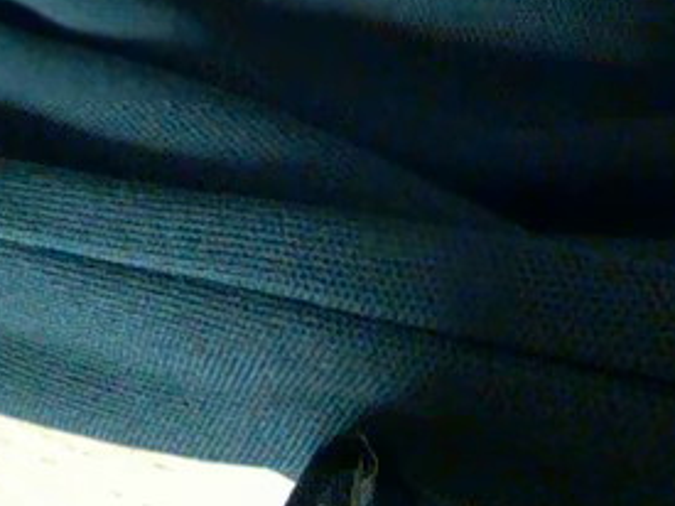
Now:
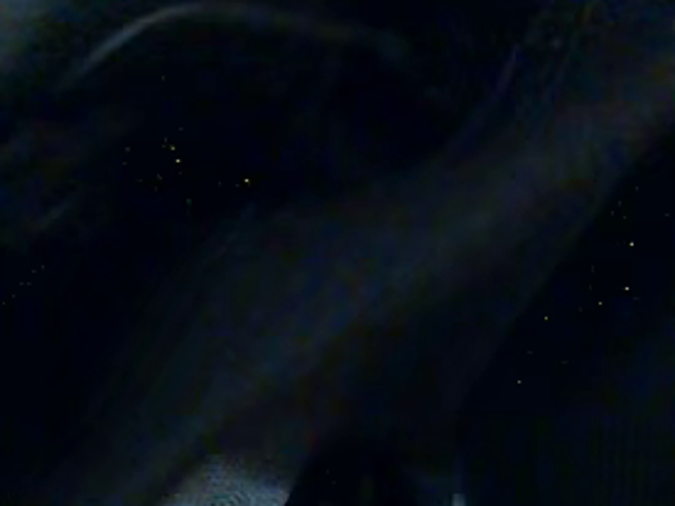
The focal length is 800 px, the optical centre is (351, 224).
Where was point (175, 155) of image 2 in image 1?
out of view
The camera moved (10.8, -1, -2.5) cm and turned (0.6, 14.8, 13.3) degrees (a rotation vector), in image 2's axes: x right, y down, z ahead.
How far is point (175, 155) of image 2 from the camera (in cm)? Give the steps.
In image 1: out of view, so can't triangulate
Estimated depth ≈ 10.2 cm
